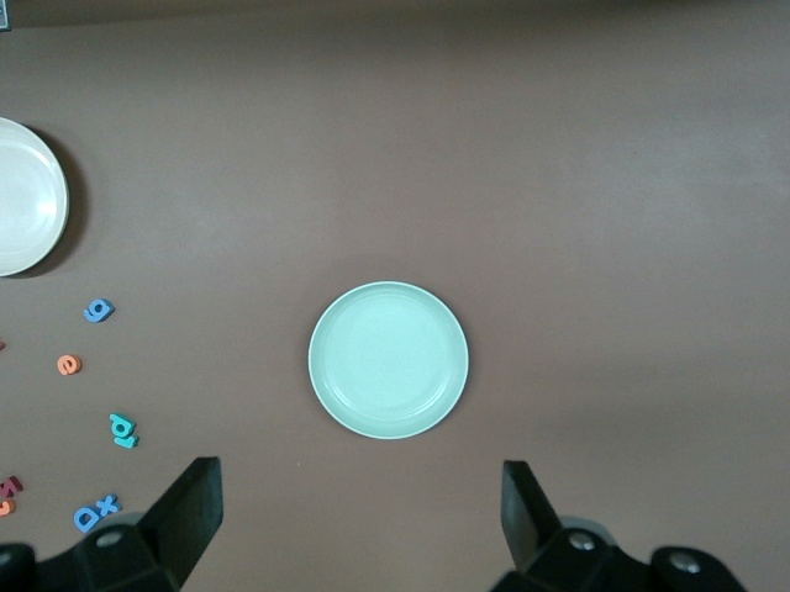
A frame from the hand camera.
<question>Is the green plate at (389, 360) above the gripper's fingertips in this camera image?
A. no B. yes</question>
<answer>B</answer>
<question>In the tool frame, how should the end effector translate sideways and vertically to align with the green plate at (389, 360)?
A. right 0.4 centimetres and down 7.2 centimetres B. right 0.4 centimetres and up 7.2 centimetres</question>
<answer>A</answer>
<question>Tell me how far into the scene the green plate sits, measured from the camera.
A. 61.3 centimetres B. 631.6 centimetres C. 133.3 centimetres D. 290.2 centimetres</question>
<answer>A</answer>
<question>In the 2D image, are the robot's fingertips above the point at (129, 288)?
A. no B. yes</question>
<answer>A</answer>
